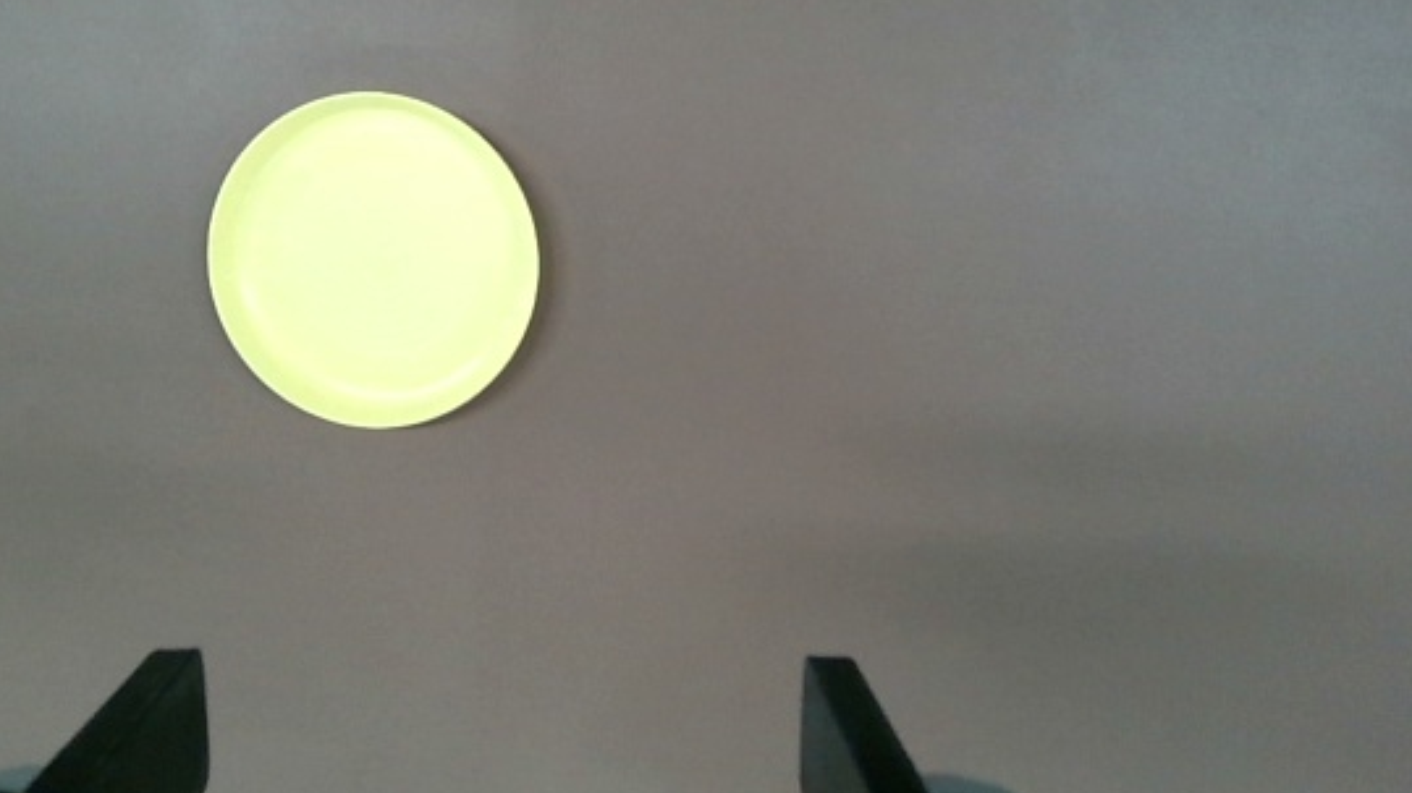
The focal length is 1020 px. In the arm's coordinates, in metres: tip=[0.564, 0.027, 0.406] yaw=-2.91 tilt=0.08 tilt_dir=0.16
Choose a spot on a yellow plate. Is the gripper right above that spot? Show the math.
Yellow plate: at (375, 263)
Going straight down, the gripper lands at: (617, 339)
Error right in the picture ≈ -0.134 m
Error up in the picture ≈ 0.044 m
Picture right, in the arm's axes = (cos(yaw), sin(yaw)) = (cos(-2.91), sin(-2.91)) = (-0.973, -0.230)
Picture up, in the arm's axes = (-sin(yaw), cos(yaw)) = (0.230, -0.973)
Move = error right · picture right + error up · picture up = -0.134 · (-0.973, -0.230) + 0.044 · (0.230, -0.973) = (0.141, -0.012) m
Target = tip + move = (0.564, 0.027) + (0.141, -0.012) = (0.705, 0.015) m
Distance to move = √(0.141² + (-0.012)²) = 0.142 m
Lined up (within 0.02 m)? 0.142 ≥ 0.02, so no
